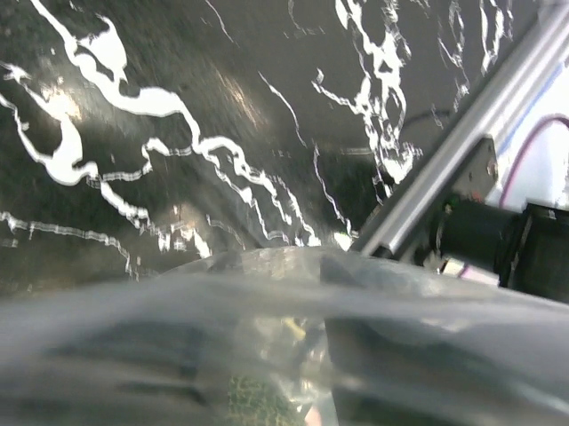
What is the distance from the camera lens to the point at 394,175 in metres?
0.289

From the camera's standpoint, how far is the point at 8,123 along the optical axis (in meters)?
0.132

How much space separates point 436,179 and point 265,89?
0.692 feet

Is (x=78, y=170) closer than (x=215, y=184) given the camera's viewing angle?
Yes

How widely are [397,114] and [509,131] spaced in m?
0.212

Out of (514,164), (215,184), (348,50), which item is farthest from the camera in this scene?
(514,164)

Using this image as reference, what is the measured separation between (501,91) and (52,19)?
0.401 meters

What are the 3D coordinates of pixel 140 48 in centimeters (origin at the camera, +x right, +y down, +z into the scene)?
(-6.4, -7.4, 15.1)

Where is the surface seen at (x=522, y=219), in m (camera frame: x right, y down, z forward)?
(0.191, 0.003, 0.277)

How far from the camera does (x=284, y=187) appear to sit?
222 mm

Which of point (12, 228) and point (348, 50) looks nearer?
point (12, 228)

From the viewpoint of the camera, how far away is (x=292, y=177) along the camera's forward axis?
22.3cm

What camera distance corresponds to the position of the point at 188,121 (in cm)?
17.3

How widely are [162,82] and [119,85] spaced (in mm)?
19

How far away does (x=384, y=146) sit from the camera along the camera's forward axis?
0.270m

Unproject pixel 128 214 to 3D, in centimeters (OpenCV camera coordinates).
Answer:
(-7.6, -0.1, 16.8)

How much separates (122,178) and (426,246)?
27.4 cm

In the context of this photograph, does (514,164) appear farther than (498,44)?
Yes

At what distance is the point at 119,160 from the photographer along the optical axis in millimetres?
159

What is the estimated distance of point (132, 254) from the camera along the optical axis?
175 mm

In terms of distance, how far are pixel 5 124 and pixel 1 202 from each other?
31 mm

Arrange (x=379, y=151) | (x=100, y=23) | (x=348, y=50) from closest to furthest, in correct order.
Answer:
1. (x=100, y=23)
2. (x=348, y=50)
3. (x=379, y=151)

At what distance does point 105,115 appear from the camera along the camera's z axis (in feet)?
0.493
